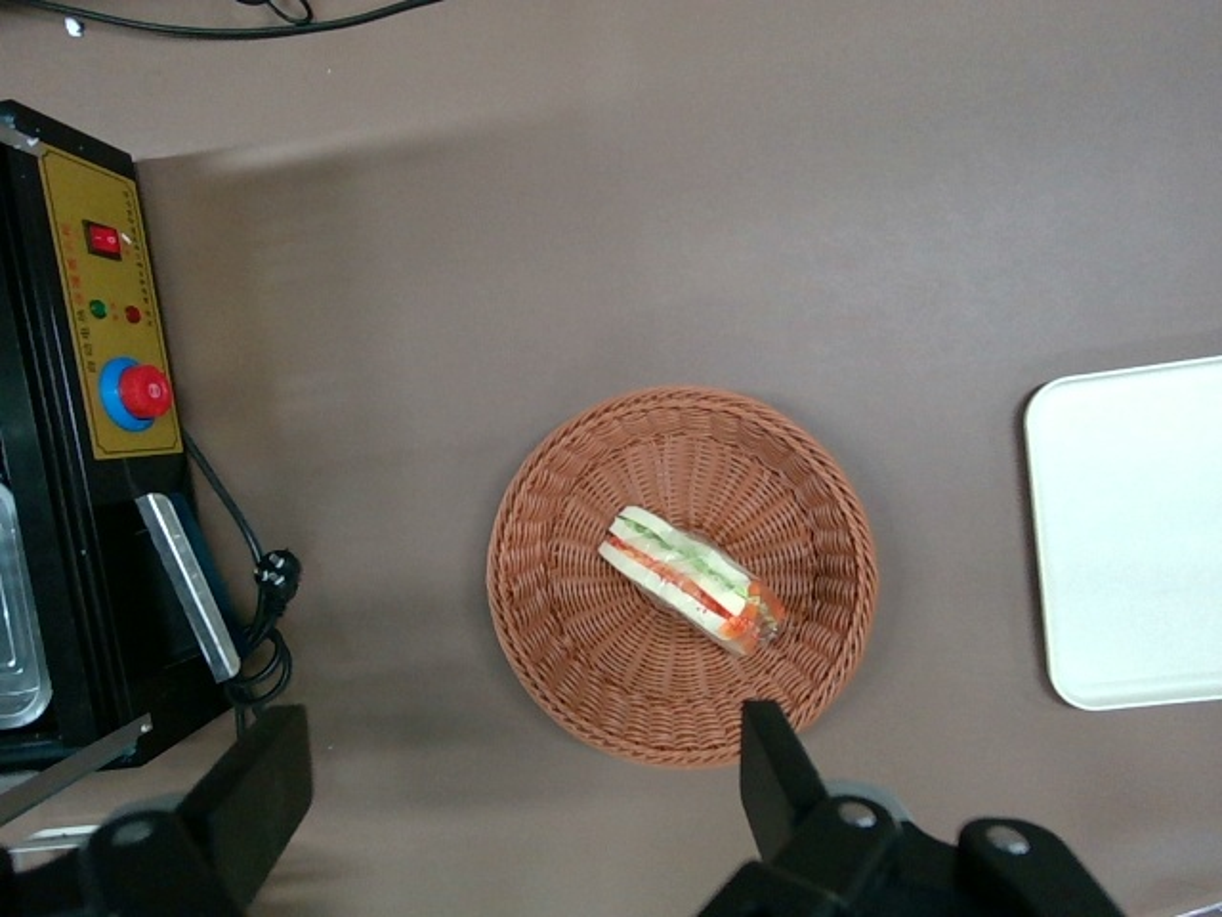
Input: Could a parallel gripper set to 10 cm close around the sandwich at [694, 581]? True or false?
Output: true
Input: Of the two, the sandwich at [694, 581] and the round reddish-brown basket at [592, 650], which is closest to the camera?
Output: The sandwich is closer to the camera.
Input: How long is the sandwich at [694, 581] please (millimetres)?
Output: That's around 151 mm.
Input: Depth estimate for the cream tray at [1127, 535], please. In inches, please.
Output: The cream tray at [1127, 535] sits about 22.7 in away.
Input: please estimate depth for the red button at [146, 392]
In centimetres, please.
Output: Depth: 58.2 cm.
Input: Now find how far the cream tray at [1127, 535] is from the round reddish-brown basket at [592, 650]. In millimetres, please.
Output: Just about 433 mm.
